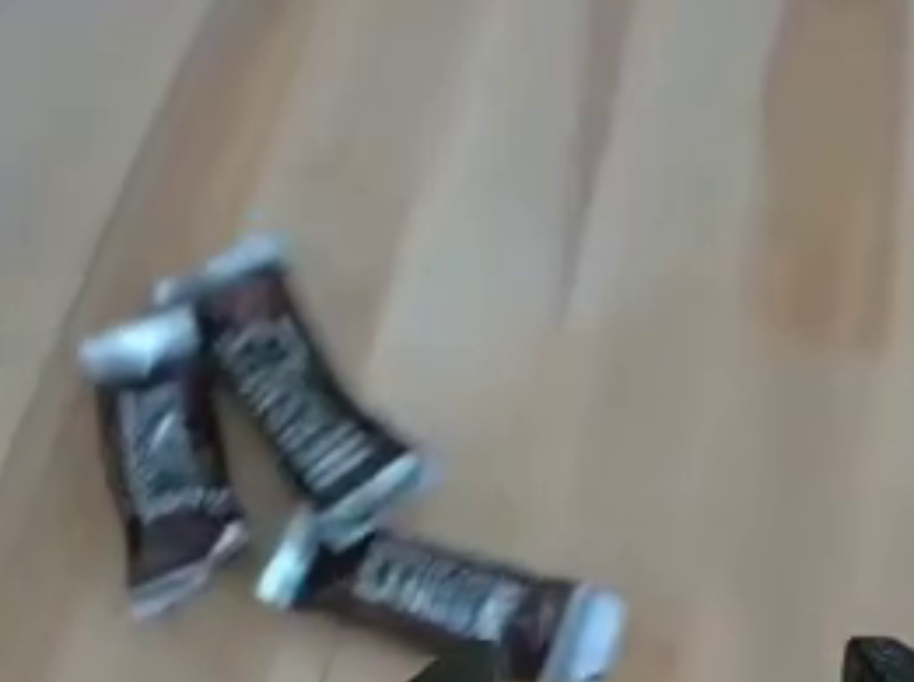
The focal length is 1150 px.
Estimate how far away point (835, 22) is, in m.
0.37
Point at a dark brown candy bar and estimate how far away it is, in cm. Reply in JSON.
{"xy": [400, 585], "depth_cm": 24.9}
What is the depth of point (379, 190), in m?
0.31
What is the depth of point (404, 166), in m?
0.32
